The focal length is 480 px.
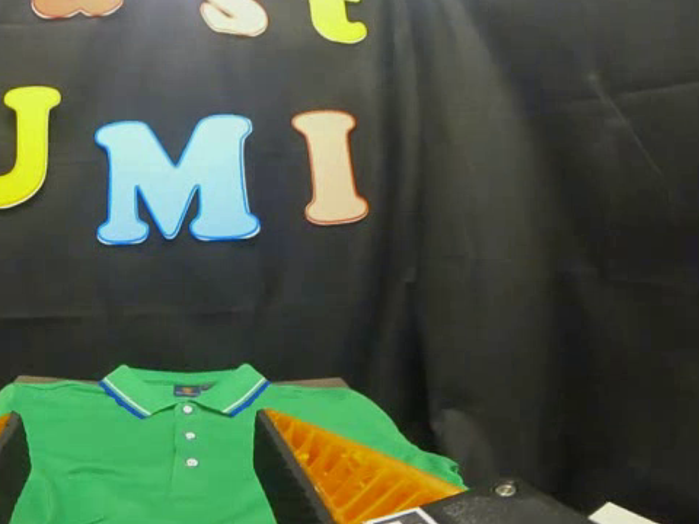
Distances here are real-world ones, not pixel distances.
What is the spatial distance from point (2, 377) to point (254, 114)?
906 millimetres

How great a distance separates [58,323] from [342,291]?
0.648 m

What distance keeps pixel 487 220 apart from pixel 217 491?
83.1 cm

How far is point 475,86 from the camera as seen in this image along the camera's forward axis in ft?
3.275

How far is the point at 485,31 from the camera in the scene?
0.960 metres

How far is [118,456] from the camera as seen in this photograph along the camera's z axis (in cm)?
32.4

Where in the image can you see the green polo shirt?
[153, 492]

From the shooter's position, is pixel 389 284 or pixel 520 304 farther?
pixel 389 284

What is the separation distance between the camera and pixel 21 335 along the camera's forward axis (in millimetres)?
844

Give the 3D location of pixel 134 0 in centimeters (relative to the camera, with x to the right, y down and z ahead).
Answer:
(-46.3, -73.7, 91.2)

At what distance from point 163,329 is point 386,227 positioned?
0.579 m

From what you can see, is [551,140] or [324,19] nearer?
[551,140]

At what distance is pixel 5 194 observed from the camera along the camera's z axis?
81.7 centimetres

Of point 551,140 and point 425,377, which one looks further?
point 425,377

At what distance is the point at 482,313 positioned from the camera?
98.6cm

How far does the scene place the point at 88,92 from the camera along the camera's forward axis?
35.06 inches

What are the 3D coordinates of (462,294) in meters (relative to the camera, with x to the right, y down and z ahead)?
(0.252, 0.082, 1.029)

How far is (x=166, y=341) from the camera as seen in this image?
987 millimetres
